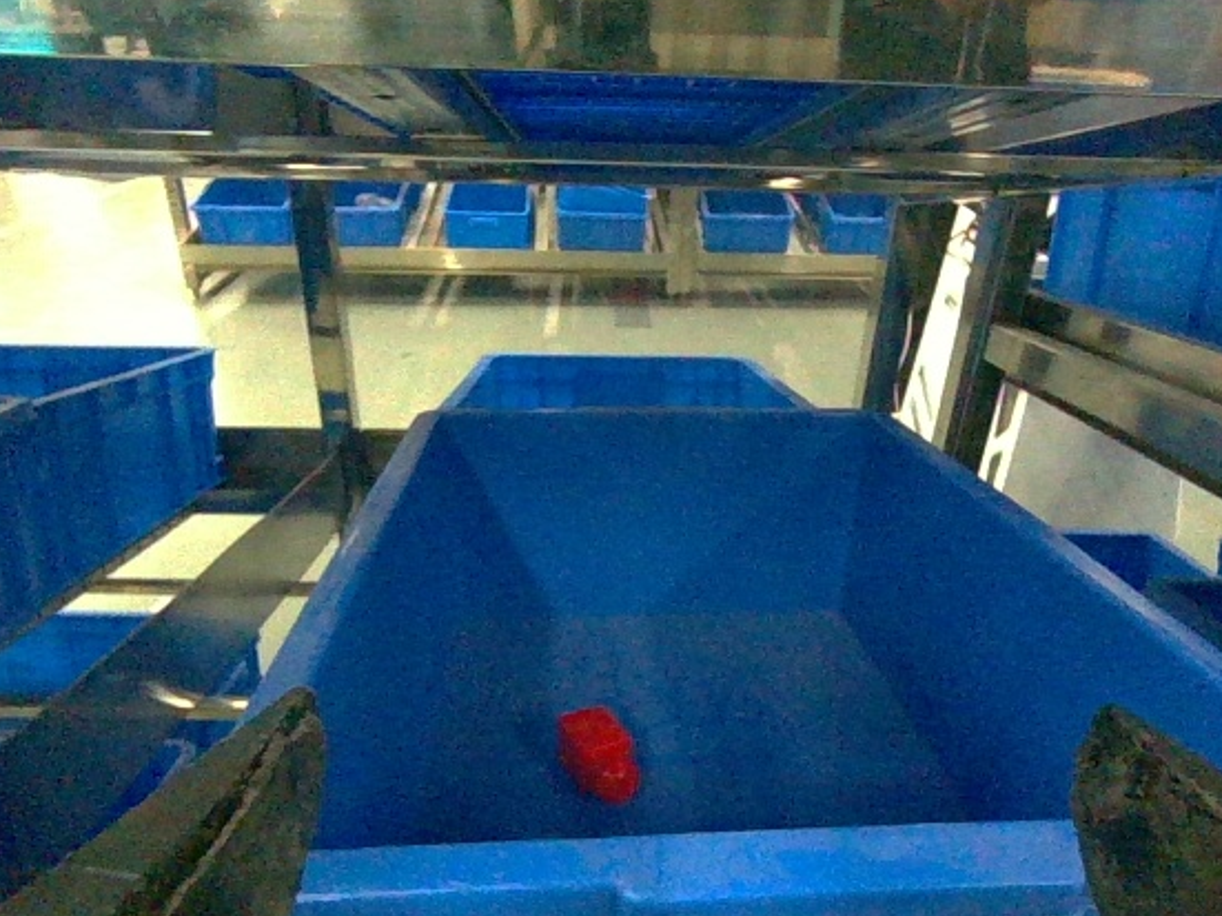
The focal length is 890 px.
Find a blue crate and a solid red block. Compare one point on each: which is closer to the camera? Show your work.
Blue crate: at (857, 659), depth ≈ 66.0 cm
Solid red block: at (595, 746), depth ≈ 50.1 cm
Compare the depths: 50.1 < 66.0
Closer to the camera: solid red block
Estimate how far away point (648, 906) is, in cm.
21.5
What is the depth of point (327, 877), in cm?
22.0
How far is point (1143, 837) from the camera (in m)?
0.09
